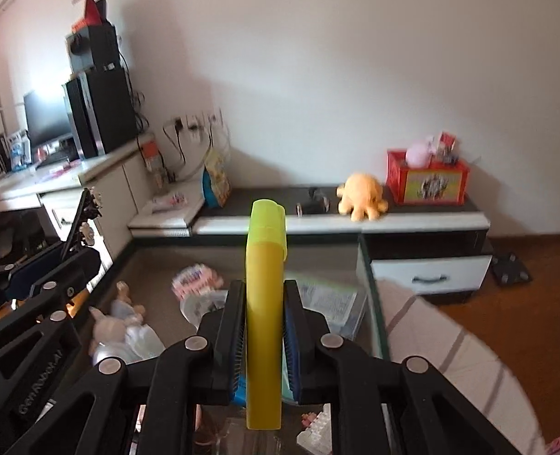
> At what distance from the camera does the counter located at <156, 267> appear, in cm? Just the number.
33.9
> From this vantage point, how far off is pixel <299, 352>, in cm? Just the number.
7.4
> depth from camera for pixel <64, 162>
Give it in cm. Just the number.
105.7
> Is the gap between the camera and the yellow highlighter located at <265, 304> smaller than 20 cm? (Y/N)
Y.
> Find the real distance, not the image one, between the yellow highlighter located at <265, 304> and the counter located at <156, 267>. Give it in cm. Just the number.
28.4
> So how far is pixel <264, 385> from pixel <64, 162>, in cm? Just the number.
146.6
